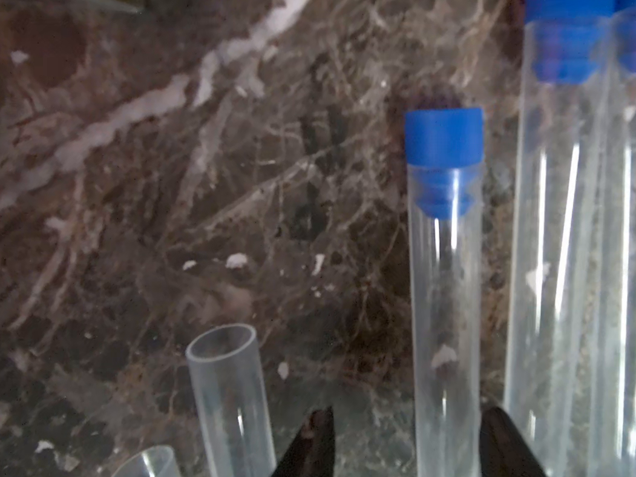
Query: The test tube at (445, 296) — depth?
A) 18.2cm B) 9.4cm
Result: B
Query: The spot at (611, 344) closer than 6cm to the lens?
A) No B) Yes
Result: A
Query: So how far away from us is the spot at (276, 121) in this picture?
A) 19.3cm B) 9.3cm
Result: B
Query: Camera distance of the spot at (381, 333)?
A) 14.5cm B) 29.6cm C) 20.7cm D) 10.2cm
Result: D
